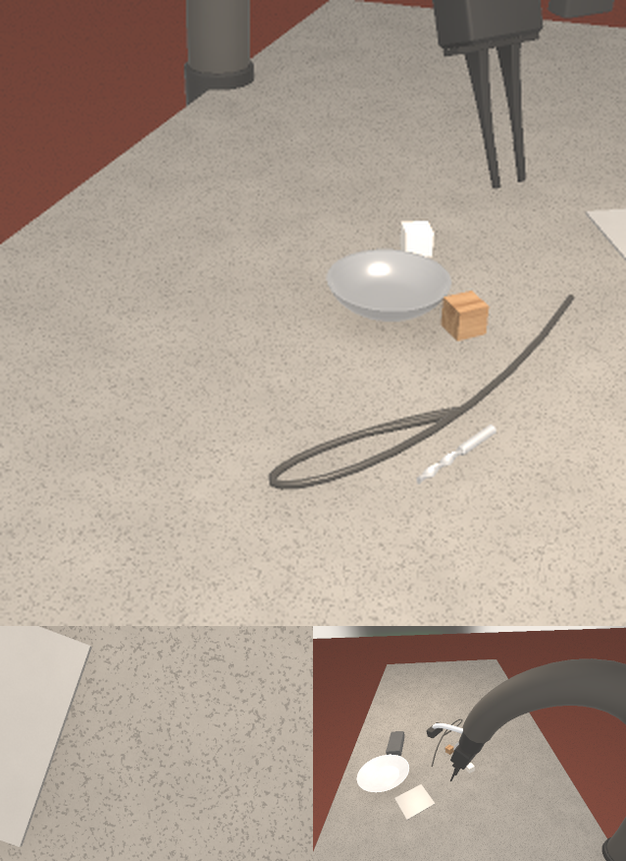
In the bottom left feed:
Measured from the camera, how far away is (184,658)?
0.214 m

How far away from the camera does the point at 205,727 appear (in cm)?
21.2

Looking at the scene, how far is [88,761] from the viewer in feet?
0.716

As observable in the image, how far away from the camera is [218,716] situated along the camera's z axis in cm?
21.2

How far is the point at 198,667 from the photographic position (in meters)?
0.213

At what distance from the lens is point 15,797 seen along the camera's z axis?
218 millimetres

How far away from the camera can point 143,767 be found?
0.215 metres

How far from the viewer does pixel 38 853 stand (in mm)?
220
